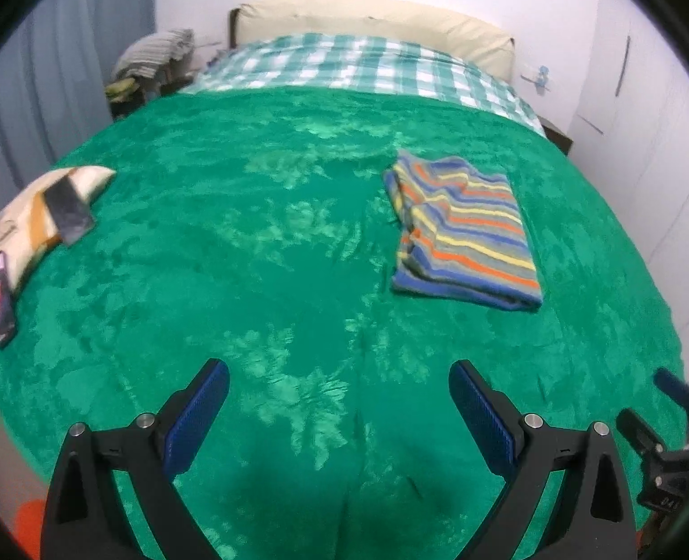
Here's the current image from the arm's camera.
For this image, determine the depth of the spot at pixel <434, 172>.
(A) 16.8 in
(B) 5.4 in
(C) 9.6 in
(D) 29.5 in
A
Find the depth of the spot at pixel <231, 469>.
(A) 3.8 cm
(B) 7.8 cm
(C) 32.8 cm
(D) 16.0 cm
D
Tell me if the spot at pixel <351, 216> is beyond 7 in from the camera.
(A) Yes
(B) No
A
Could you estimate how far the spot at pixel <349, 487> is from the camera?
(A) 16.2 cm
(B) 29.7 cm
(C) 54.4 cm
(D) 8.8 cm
A
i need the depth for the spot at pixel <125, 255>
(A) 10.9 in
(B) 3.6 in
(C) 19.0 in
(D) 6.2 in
A
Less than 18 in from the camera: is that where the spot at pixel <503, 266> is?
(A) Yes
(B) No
A
